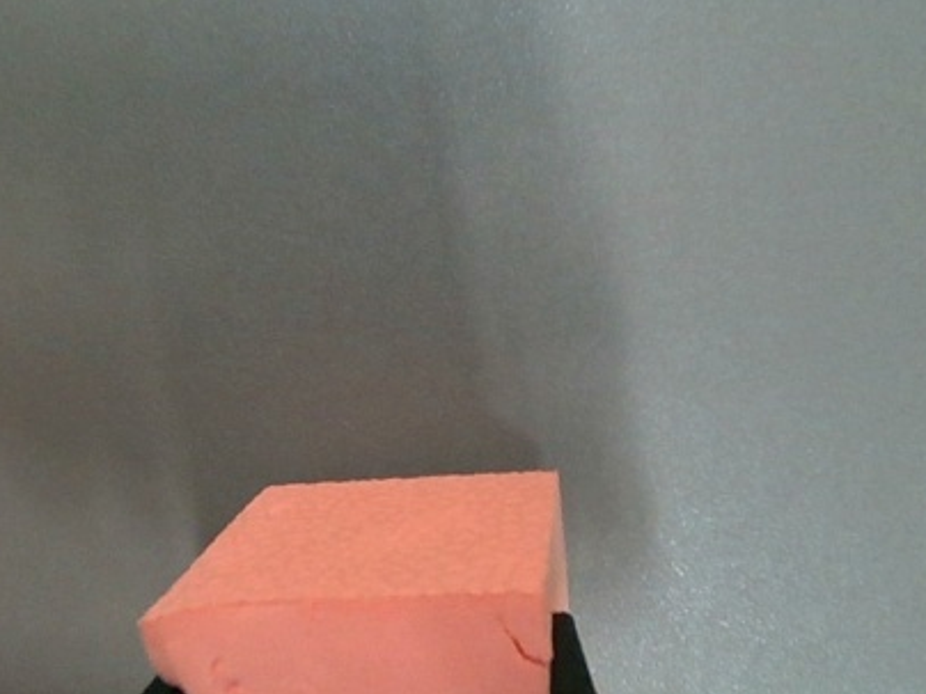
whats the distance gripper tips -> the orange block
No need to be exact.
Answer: 0.05 m.
